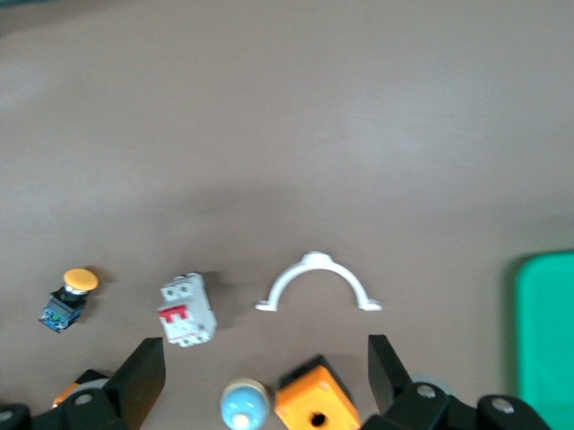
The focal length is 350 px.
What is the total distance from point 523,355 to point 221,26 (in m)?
0.55

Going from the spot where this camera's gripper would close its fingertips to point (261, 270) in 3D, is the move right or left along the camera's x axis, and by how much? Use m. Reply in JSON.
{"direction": "left", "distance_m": 0.025}

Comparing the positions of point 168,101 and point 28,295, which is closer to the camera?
point 168,101

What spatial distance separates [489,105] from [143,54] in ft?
1.39

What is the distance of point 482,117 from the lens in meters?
0.42

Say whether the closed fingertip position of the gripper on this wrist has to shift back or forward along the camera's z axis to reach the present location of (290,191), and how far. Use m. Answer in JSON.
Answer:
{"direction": "forward", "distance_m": 0.273}

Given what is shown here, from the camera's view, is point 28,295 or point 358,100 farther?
point 28,295

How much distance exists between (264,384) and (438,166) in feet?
1.21

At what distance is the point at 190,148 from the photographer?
17.05 inches

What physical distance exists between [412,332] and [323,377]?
5.31 inches

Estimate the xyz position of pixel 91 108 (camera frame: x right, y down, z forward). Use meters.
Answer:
(-0.246, -0.135, 0.430)

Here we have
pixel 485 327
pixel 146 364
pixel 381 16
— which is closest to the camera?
pixel 146 364

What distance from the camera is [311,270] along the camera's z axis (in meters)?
0.45

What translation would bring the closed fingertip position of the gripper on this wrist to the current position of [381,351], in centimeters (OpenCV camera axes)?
(4.6, -0.8, -3.3)

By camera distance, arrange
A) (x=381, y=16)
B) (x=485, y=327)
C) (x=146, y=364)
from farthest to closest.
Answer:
(x=485, y=327) > (x=381, y=16) > (x=146, y=364)

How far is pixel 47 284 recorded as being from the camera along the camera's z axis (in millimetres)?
463

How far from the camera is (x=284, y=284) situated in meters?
0.44

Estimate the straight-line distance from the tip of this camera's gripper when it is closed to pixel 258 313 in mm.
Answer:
305

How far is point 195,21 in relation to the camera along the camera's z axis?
0.41 meters

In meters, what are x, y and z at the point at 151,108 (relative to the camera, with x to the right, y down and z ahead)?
(-0.171, -0.134, 0.428)

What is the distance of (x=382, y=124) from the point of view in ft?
1.39

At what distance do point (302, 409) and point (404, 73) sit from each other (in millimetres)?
420

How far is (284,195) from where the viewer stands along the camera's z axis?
0.44m

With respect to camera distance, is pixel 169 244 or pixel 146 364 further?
pixel 169 244

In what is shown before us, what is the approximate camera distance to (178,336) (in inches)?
15.88

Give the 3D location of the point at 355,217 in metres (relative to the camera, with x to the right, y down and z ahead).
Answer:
(0.084, 0.001, 0.439)

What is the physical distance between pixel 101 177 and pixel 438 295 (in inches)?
18.09
